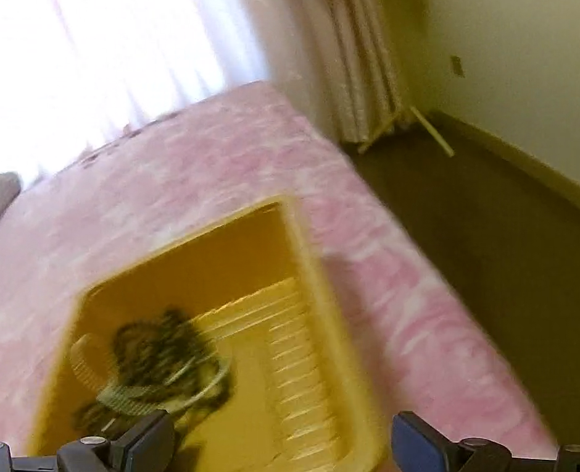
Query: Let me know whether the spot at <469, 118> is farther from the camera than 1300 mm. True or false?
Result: true
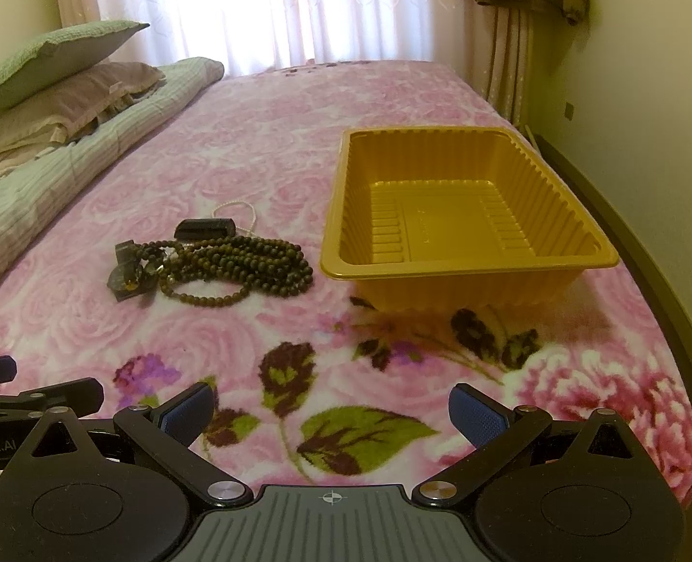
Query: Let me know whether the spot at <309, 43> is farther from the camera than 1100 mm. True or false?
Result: true
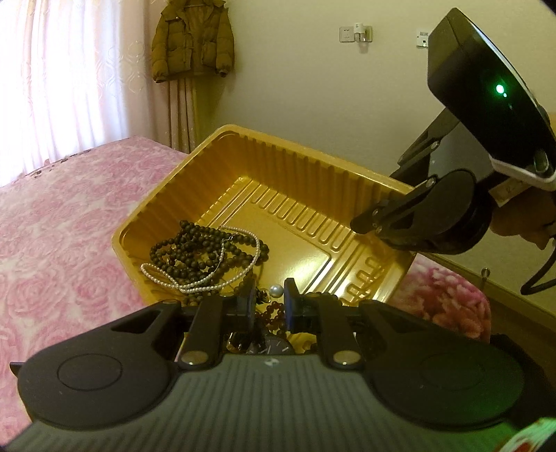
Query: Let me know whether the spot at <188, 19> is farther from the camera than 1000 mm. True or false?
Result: true
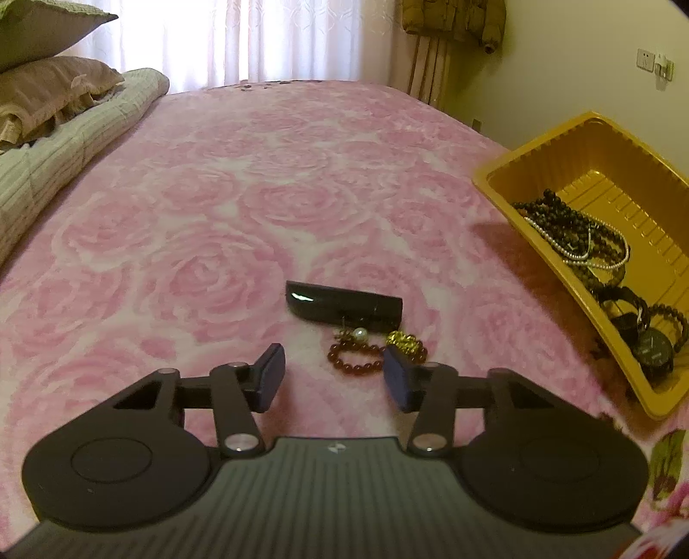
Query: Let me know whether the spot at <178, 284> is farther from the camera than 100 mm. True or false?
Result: true
